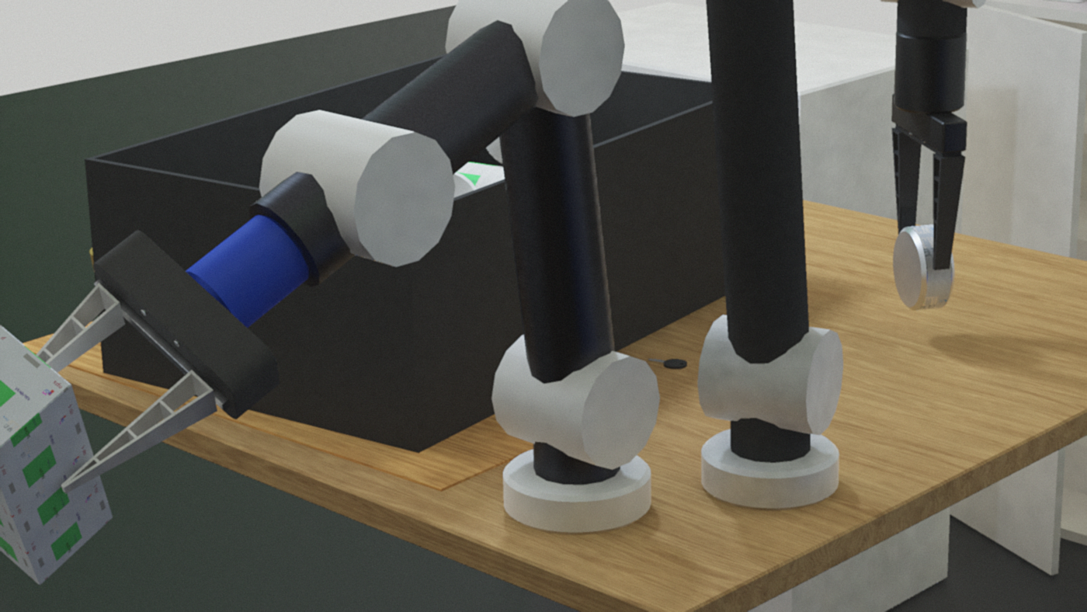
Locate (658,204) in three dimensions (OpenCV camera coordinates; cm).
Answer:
(11.8, -10.4, 226.6)

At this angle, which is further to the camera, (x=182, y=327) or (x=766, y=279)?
(x=766, y=279)

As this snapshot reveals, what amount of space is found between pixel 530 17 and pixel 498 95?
74 millimetres

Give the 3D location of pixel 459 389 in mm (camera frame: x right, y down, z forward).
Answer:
(-77, 76, 2029)

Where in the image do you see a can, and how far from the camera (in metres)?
(920, 271), 2.202 metres

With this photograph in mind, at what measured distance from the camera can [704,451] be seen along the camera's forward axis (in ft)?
6.238

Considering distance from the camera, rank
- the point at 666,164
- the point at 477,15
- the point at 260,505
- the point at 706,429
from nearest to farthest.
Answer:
the point at 477,15, the point at 706,429, the point at 666,164, the point at 260,505

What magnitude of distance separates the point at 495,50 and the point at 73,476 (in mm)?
456

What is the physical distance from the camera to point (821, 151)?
10.115 feet

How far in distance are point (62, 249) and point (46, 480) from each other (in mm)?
4109

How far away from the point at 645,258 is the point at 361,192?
78.2 centimetres

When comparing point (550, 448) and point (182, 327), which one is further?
point (550, 448)

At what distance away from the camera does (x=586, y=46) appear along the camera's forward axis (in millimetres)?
1693

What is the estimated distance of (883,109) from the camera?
3.172m

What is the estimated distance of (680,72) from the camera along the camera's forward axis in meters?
3.168

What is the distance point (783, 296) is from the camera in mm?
1812

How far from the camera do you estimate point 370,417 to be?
6.614ft

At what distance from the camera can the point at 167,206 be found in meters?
2.096
